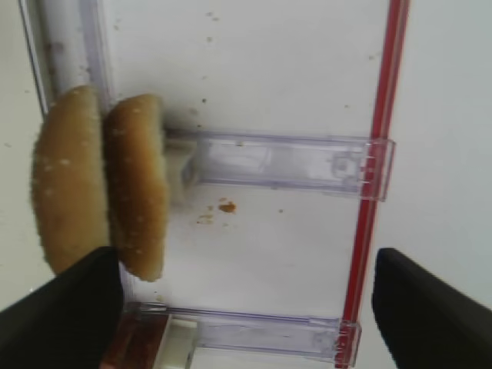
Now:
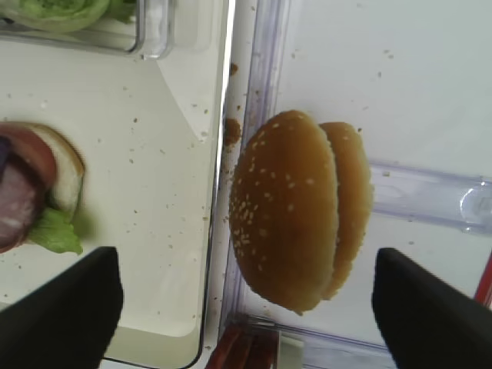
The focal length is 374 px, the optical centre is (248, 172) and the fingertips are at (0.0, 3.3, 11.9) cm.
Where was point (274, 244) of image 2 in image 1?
[47, 231]
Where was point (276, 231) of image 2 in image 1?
[45, 218]
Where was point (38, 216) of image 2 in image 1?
out of view
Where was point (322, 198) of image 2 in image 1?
[82, 179]
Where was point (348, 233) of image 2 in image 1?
[149, 210]
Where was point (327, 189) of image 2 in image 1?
[87, 169]
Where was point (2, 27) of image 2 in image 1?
out of view
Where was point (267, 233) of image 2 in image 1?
[41, 220]
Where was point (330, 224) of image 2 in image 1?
[95, 206]
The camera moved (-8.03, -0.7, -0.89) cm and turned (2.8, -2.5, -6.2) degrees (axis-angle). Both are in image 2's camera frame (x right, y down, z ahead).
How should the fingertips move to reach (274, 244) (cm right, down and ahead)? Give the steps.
Match in image 1: (47, 231)
Lens distortion: small
Without the rotation = (47, 231) rotated by (-2.8, 2.5, 6.2) degrees = (60, 227)
Parallax in x = 60 - 274 = -214 px
Pixels from centre = 60 - 248 = -188 px
Depth = (focal length · move right - pixels from centre · move ahead) / parallax = (374 · (-8.03) - (-188) · (-0.89)) / (-214) = (-3003.22 - 167.32) / (-214) = -3170.54 / (-214) = 14.8 cm
Right of the camera = (x - centre x) · depth / focal length = (274 - 248) · 14.8 / 374 = 1.0 cm
Down from the camera = (y - centre y) · depth / focal length = (244 - 172) · 14.8 / 374 = 2.8 cm
From the fingertips = (right, down, depth) - fingertips = (1.0, 2.8, 14.8) - (0.0, 3.3, 11.9) = (1.0, -0.5, 2.9) cm
Would the fingertips close on that exact spot? no
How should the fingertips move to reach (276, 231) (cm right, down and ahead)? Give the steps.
Match in image 1: (45, 218)
Lens distortion: small
Without the rotation = (45, 218) rotated by (-2.8, 2.5, 6.2) degrees = (60, 214)
Parallax in x = 60 - 276 = -216 px
Pixels from centre = 60 - 248 = -188 px
Depth = (focal length · move right - pixels from centre · move ahead) / parallax = (374 · (-8.03) - (-188) · (-0.89)) / (-216) = (-3003.22 - 167.32) / (-216) = -3170.54 / (-216) = 14.7 cm
Right of the camera = (x - centre x) · depth / focal length = (276 - 248) · 14.7 / 374 = 1.1 cm
Down from the camera = (y - centre y) · depth / focal length = (231 - 172) · 14.7 / 374 = 2.3 cm
From the fingertips = (right, down, depth) - fingertips = (1.1, 2.3, 14.7) - (0.0, 3.3, 11.9) = (1.1, -1.0, 2.8) cm
Would the fingertips close on that exact spot? no
